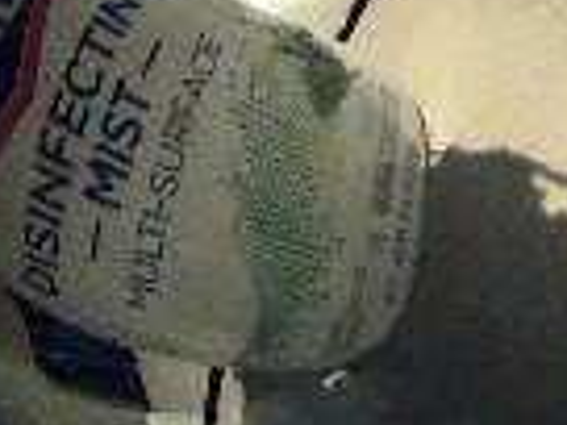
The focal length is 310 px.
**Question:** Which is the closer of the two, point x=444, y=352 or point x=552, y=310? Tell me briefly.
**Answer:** Going with point x=552, y=310.

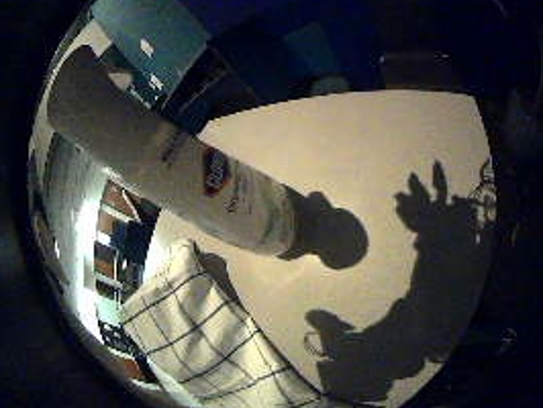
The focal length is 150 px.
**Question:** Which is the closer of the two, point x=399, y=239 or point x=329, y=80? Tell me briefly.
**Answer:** Going with point x=399, y=239.

